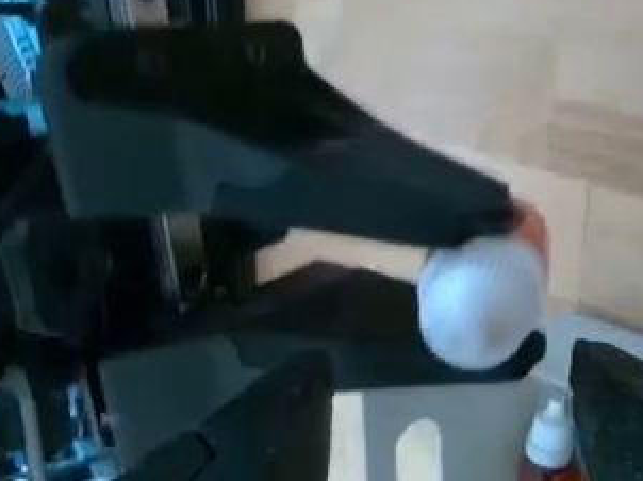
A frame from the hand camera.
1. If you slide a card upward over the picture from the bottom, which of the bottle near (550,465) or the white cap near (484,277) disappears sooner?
the bottle
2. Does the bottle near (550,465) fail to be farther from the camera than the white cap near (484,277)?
no
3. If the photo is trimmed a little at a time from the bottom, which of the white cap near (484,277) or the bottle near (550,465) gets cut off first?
the bottle
